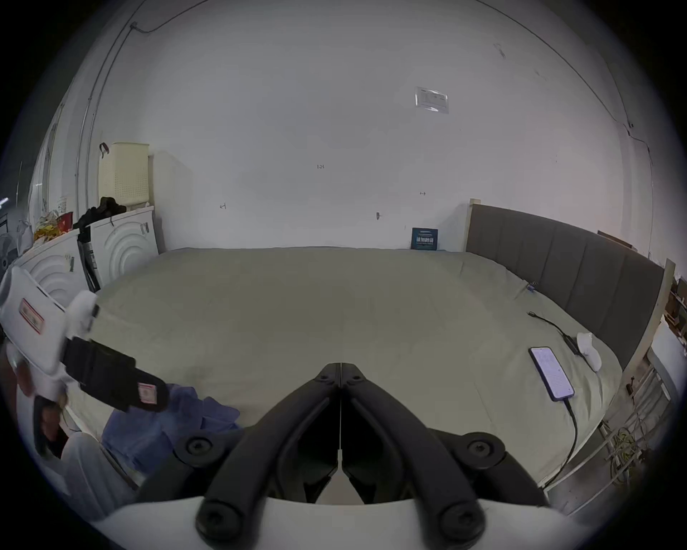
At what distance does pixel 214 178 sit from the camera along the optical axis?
1.052m

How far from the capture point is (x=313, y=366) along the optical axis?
1.136 ft

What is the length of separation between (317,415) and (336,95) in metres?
1.378

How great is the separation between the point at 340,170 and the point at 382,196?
0.285m

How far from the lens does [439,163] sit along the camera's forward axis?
103.5cm

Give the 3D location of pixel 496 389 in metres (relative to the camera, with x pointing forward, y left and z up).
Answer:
(0.266, -0.282, -0.211)

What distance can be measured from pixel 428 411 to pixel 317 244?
1.086 meters

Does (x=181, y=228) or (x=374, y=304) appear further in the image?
(x=181, y=228)

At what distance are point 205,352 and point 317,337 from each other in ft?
0.823

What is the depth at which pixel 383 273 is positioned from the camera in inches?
30.13

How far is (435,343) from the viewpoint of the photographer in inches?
15.77

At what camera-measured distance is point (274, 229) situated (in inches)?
46.66

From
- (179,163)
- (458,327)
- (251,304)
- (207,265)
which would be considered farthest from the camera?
(179,163)

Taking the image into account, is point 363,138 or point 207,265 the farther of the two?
point 363,138

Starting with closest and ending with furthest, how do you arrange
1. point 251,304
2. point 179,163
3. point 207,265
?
1. point 251,304
2. point 207,265
3. point 179,163

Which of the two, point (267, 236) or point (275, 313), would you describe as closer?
point (275, 313)

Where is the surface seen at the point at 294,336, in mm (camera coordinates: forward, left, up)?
(422, 107, -132)

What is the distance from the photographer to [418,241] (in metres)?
1.215

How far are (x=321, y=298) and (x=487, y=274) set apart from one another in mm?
681

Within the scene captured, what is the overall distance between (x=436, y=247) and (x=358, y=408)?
4.340ft

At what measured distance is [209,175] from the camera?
3.413 feet

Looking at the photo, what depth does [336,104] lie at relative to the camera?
0.910 metres

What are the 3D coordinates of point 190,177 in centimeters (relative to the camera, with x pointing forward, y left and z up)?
(103.3, 104.9, 67.0)
